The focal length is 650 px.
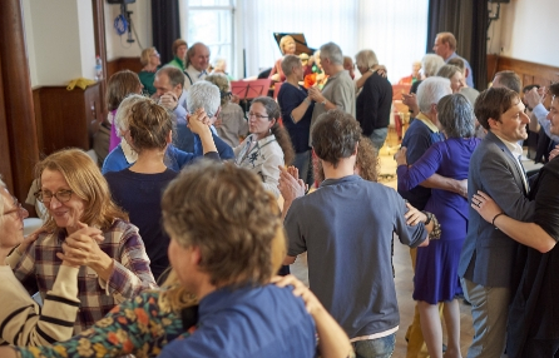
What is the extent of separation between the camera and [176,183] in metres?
1.11

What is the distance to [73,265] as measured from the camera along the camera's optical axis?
153cm

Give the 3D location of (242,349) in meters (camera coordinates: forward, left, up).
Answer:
(1.00, 0.06, -0.26)

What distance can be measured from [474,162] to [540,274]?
49 centimetres

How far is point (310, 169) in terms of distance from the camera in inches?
206

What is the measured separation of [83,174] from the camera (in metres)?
1.88

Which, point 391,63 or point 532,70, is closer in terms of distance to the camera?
point 532,70

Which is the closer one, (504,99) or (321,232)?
(321,232)

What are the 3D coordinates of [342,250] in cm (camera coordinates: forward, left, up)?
(207, -20, -23)

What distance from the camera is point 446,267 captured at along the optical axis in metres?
3.07

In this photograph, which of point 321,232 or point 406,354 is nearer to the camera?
point 321,232

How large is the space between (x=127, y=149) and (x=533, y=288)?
1.91 meters

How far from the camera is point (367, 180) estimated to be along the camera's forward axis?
2.33m

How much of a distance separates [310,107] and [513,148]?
2.76 meters

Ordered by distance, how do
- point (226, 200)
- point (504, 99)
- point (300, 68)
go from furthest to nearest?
point (300, 68) → point (504, 99) → point (226, 200)

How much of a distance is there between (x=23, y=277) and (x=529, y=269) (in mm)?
1769

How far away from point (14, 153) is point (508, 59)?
728cm

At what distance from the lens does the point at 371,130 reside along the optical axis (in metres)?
5.43

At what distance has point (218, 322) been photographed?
3.36ft

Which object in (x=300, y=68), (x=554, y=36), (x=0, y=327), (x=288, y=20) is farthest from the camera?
(x=288, y=20)

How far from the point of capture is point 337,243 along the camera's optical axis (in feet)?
6.76

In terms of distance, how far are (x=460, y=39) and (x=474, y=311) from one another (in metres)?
7.67

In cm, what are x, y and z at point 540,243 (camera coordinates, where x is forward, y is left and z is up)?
(226, -92, -23)
